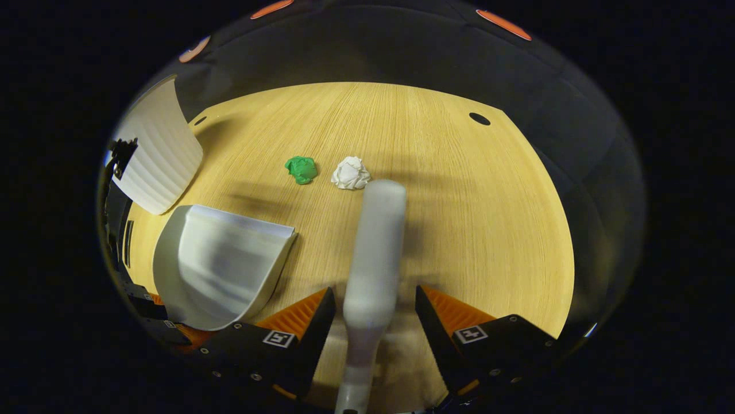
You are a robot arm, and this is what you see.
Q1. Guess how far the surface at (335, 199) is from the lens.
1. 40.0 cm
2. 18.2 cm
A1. 2

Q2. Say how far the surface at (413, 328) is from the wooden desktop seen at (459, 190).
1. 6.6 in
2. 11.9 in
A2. 1

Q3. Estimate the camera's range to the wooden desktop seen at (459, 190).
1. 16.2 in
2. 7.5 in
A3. 2

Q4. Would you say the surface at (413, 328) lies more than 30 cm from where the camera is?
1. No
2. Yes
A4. 1

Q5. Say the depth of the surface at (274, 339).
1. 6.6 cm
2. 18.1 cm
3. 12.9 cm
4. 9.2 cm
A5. 1

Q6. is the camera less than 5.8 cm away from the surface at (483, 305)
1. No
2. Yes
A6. 1

